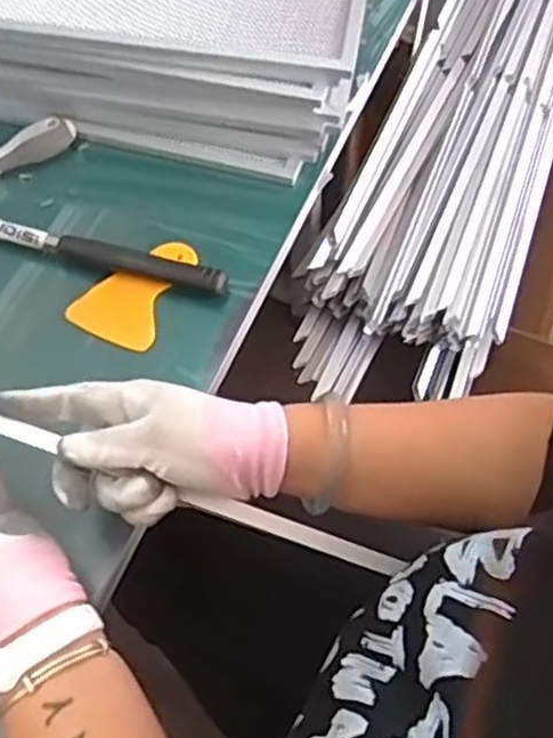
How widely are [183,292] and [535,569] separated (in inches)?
14.37

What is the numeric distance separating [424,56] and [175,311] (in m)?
0.48

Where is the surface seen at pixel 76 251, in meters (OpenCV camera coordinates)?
(-0.154, -0.091, 0.617)

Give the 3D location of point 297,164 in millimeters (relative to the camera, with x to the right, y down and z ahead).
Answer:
(18, -174, 669)

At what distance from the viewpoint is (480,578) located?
34.2 centimetres

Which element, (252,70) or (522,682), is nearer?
(522,682)

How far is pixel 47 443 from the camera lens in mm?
469

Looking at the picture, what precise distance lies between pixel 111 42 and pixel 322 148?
7.32 inches

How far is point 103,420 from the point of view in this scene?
469 mm

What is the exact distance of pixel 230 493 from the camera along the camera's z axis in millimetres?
480

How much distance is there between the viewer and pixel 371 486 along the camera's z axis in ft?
1.58

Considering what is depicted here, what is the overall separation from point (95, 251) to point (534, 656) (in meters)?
0.44

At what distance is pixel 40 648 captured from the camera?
41.7cm

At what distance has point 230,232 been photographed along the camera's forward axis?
2.550ft

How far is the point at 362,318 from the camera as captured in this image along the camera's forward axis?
78.7 cm

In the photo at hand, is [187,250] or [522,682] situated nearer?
[522,682]

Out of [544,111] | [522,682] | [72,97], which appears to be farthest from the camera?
[544,111]

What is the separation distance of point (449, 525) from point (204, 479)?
154 mm

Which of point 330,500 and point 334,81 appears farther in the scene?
point 334,81

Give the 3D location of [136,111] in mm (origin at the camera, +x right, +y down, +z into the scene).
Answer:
(-118, -217, 666)

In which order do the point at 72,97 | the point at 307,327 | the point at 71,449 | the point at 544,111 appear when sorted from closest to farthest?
the point at 71,449, the point at 72,97, the point at 307,327, the point at 544,111

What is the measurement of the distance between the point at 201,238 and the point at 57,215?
0.468 ft

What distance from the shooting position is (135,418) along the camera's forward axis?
46.7 centimetres
